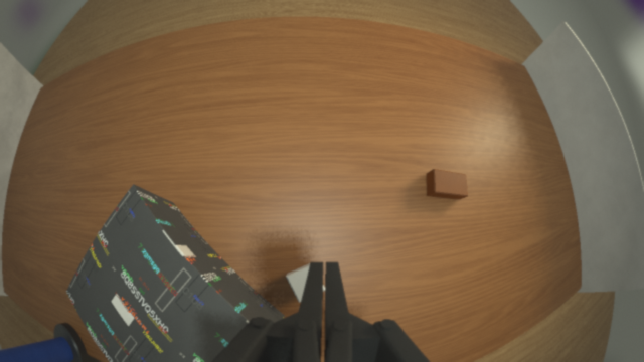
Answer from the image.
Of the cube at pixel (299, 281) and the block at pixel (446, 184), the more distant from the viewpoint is the block.
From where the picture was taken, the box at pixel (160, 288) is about 14.6 centimeters away.
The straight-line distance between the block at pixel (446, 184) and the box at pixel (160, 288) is 32.5 centimeters.
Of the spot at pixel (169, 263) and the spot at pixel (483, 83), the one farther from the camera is the spot at pixel (483, 83).
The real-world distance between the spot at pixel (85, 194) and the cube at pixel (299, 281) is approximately 36.7 centimeters.
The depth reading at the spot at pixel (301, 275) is 21.3 centimeters.
